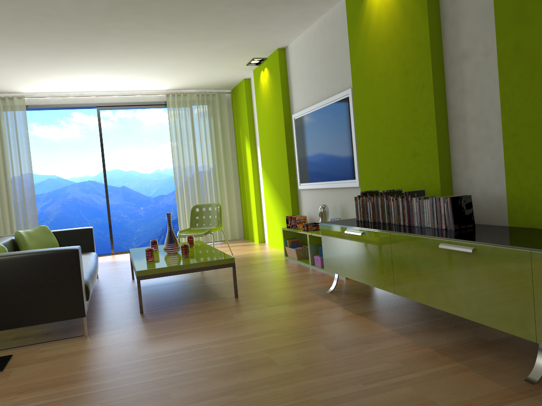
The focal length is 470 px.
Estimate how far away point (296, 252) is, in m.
5.638
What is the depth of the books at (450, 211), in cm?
281.2
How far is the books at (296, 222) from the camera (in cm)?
566.9
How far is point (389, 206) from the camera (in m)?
3.478
